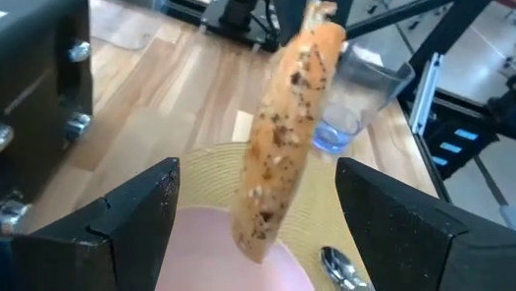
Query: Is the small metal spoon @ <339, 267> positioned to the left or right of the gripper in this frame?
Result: Going by the photo, right.
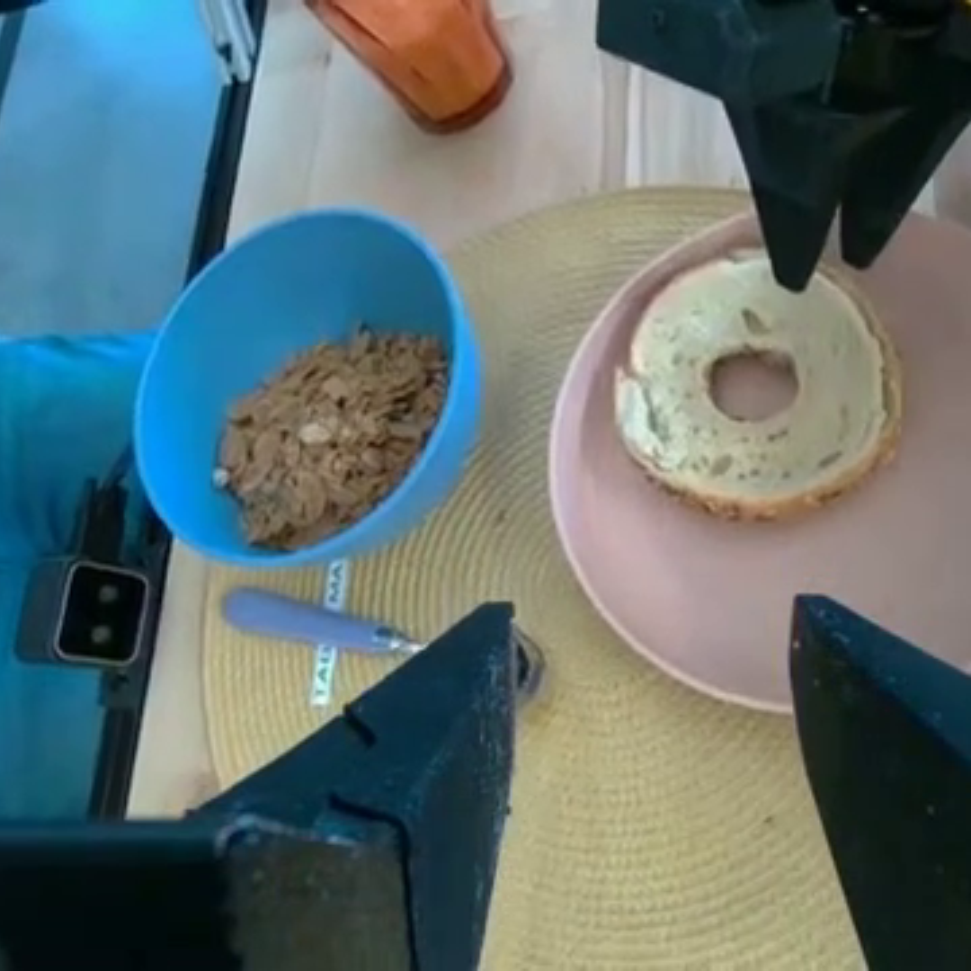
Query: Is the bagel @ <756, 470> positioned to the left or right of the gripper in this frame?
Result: Going by the photo, right.
